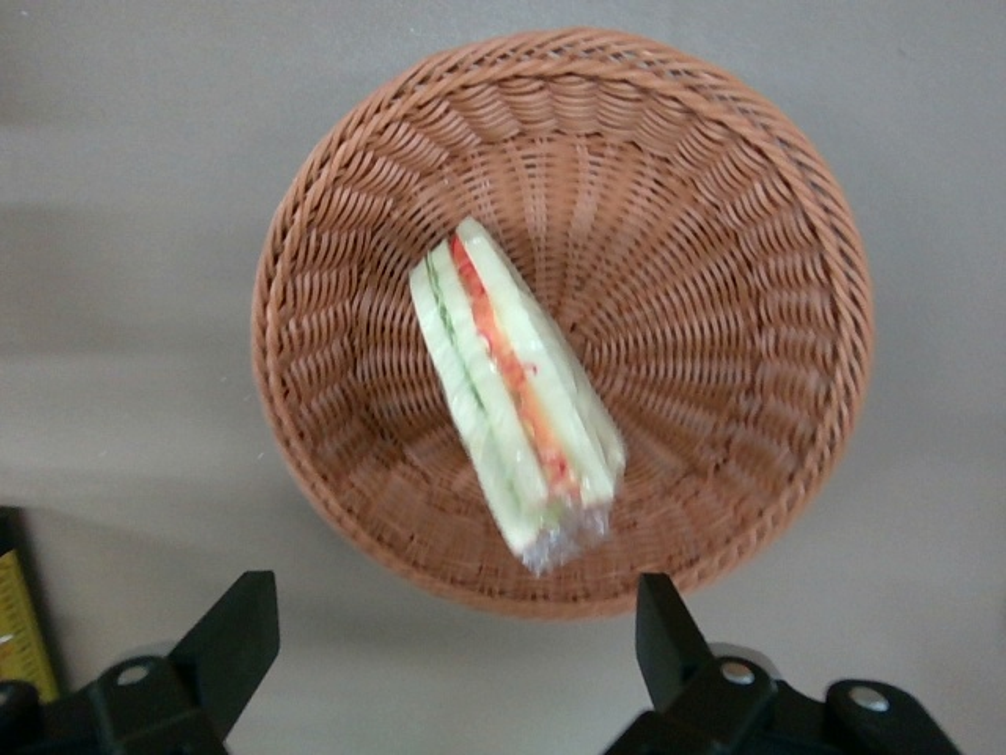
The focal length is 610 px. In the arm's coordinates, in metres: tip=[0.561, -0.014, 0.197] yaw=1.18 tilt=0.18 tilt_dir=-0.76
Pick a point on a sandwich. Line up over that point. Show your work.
Sandwich: pixel (511, 401)
Where the gripper would land: (490, 439)
Error right in the image ≈ 0.008 m
Error up in the image ≈ 0.013 m
Image right, in the arm's axes = (cos(yaw), sin(yaw)) = (cos(1.18), sin(1.18)) = (0.381, 0.925)
Image up, in the arm's axes = (-sin(yaw), cos(yaw)) = (-0.925, 0.381)
Move = error right * image right + error up * image up = 0.008 * (0.381, 0.925) + 0.013 * (-0.925, 0.381) = (-0.009, 0.012) m
Goal = tip + move = (0.561, -0.014) + (-0.009, 0.012) = (0.552, -0.002) m
Distance to move = sqrt((-0.009)^2 + 0.012^2) = 0.015 m
Lined up already (within 0.02 m)? 0.015 < 0.02, so yes
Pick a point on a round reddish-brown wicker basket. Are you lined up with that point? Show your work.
Round reddish-brown wicker basket: pixel (708, 189)
Where the gripper would land: (490, 439)
Error right in the image ≈ 0.099 m
Error up in the image ≈ 0.094 m
Image right, in the arm's axes = (cos(yaw), sin(yaw)) = (cos(1.18), sin(1.18)) = (0.381, 0.925)
Image up, in the arm's axes = (-sin(yaw), cos(yaw)) = (-0.925, 0.381)
Move = error right * image right + error up * image up = 0.099 * (0.381, 0.925) + 0.094 * (-0.925, 0.381) = (-0.049, 0.127) m
Goal = tip + move = (0.561, -0.014) + (-0.049, 0.127) = (0.512, 0.113) m
Distance to move = sqrt((-0.049)^2 + 0.127^2) = 0.136 m
Lined up (within 0.02 m)? 0.136 >= 0.02, so no
